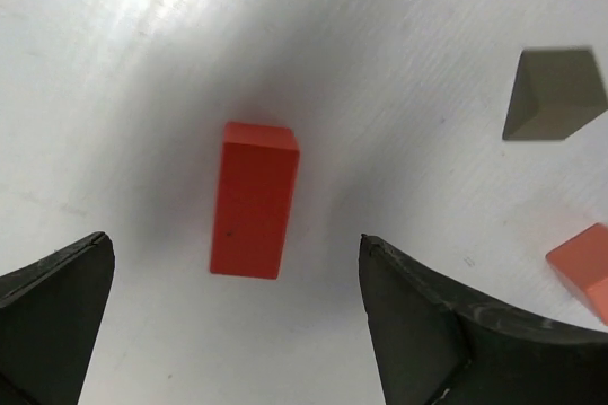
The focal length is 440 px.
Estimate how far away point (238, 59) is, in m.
0.177
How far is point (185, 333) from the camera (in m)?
0.235
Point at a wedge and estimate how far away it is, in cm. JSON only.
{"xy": [555, 91], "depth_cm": 17.1}
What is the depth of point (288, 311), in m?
0.231
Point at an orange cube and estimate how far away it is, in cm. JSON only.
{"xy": [591, 270], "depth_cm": 20.0}
